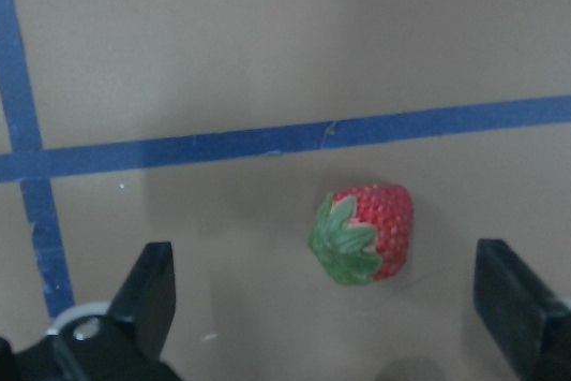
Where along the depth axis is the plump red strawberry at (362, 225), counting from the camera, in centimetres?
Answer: 15.3 cm
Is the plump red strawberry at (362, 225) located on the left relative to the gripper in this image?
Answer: No
